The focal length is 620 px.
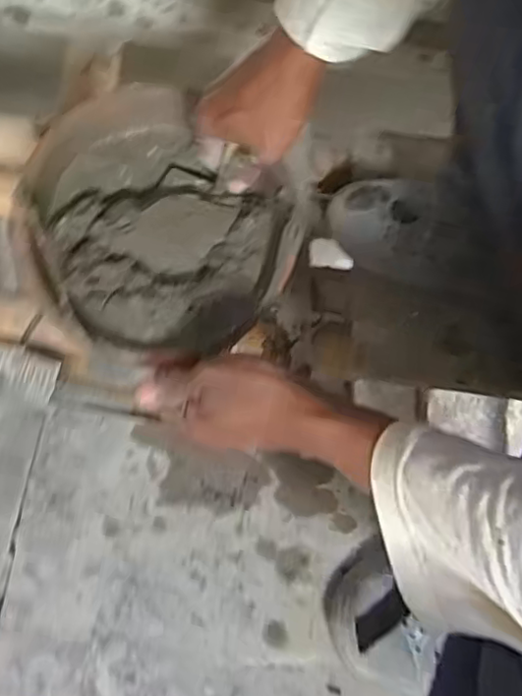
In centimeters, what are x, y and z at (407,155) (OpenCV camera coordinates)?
(16.7, -22.7, 73.1)

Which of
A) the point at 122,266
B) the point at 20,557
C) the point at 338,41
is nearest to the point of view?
the point at 338,41

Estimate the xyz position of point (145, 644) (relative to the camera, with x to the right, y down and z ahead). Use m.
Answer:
(-0.112, 0.263, 0.626)

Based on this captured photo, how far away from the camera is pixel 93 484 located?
0.627m

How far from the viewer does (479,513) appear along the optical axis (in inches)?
14.70

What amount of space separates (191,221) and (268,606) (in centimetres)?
37.0

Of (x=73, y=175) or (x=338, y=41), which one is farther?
(x=73, y=175)

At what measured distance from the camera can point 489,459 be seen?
39.7 cm

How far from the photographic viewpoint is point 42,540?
61.0 cm

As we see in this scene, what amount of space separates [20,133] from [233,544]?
0.495 meters

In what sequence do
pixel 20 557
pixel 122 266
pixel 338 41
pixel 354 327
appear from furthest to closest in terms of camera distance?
pixel 354 327 → pixel 20 557 → pixel 122 266 → pixel 338 41

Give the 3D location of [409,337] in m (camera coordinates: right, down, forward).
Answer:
(0.149, -0.018, 0.695)

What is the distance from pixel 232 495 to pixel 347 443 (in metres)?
0.266

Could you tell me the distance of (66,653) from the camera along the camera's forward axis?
0.623 m

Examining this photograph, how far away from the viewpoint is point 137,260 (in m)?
0.521

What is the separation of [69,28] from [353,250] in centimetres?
44.9

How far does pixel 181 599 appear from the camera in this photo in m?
0.637

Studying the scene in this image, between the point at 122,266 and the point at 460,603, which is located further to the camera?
the point at 122,266

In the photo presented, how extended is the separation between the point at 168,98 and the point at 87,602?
476 mm

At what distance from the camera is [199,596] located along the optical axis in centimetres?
64.1

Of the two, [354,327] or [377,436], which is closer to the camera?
[377,436]

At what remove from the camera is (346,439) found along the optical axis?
413 mm

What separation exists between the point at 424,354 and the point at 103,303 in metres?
0.346
